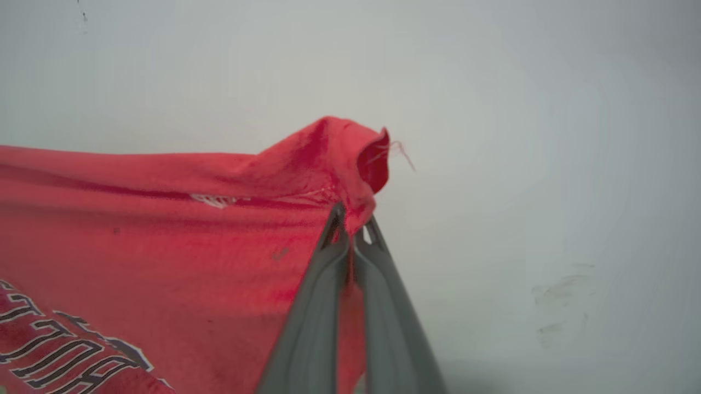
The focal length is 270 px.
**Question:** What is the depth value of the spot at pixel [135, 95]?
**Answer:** Around 35 cm.

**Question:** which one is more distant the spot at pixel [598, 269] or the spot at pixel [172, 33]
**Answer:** The spot at pixel [598, 269].

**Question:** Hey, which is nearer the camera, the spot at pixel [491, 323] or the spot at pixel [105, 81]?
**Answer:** The spot at pixel [105, 81].

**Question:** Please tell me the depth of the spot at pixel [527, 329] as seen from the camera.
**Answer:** Around 47 cm.

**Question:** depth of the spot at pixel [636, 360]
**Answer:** Around 49 cm.

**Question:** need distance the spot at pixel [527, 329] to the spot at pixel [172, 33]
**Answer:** Around 72 cm.

